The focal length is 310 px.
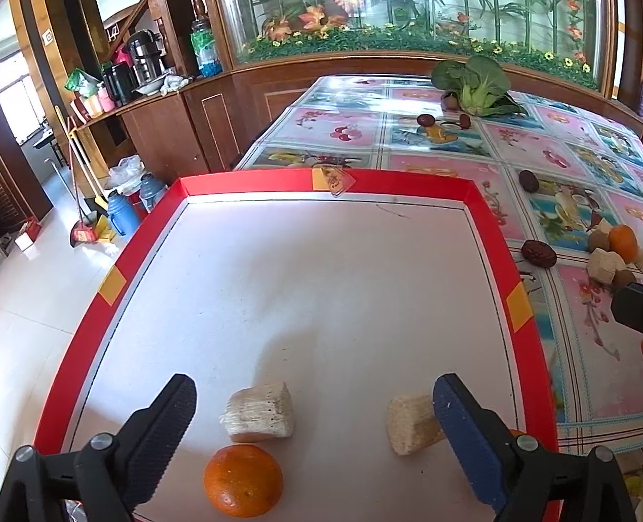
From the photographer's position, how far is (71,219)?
200.9 cm

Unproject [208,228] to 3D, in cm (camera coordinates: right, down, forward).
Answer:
(-9.3, -2.8, 24.5)

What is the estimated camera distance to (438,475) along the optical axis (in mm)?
109

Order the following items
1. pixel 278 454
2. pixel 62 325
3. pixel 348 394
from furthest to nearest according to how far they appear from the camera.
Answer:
pixel 62 325 > pixel 348 394 > pixel 278 454

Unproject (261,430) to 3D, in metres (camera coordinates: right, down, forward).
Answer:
(-0.024, 0.068, 0.111)

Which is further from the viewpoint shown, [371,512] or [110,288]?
[110,288]

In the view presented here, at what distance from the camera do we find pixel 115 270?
7.26 inches

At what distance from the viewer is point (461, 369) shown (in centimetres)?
14.8

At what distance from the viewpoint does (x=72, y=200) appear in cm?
231.2

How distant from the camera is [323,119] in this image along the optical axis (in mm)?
418

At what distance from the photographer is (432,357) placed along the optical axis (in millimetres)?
154

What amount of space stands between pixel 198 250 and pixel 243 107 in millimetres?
1352

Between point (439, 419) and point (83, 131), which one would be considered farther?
point (83, 131)

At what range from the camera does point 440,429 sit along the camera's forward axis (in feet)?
0.353

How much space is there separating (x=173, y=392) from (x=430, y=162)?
31.7 cm

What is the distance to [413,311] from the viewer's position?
0.177m

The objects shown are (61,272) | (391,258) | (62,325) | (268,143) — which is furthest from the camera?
(61,272)

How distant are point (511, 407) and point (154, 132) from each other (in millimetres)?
1659

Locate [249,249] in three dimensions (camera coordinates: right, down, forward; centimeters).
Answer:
(-5.2, -0.9, 22.3)

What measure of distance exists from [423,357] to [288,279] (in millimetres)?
97

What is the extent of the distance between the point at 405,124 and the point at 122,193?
1604mm

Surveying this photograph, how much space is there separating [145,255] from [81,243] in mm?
2128

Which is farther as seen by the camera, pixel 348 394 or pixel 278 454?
pixel 348 394
